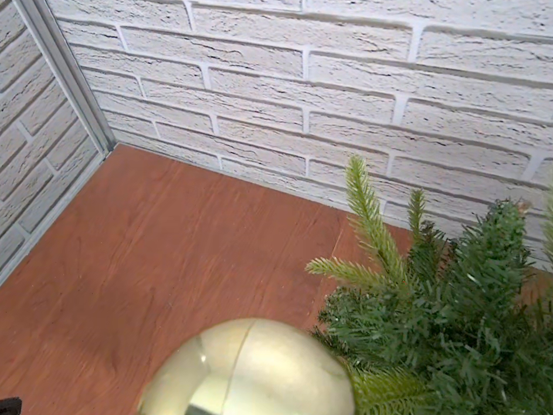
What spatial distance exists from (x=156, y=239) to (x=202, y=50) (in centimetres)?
29.9

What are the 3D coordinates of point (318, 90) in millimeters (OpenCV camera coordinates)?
(56, -152, 565)

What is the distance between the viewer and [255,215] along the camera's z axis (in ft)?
2.250

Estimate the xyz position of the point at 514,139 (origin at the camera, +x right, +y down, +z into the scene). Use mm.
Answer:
(289, -77, 503)

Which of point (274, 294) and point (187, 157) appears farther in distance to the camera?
point (187, 157)

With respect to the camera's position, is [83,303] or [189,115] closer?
[83,303]

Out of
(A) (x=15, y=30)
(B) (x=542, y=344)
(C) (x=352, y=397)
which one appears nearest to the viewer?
(C) (x=352, y=397)

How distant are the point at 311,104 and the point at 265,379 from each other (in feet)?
1.775

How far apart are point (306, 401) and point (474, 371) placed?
0.149 m

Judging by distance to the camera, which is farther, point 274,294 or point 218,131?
point 218,131

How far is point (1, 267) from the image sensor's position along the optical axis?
700 mm

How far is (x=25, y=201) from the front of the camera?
2.331ft

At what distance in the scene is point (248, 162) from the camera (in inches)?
28.83

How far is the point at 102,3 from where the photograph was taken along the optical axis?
0.595 meters

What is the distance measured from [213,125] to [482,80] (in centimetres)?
41.4

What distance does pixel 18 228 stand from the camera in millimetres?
710

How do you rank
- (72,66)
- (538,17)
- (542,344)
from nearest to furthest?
(542,344), (538,17), (72,66)

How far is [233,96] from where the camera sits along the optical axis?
0.631 metres

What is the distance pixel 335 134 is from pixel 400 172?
0.363 feet

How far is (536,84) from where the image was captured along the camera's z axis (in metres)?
0.448

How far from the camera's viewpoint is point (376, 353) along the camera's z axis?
0.727 feet

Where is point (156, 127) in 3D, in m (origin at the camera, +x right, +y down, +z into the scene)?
(-0.236, -0.144, 0.763)

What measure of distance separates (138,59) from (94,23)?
8.2 centimetres
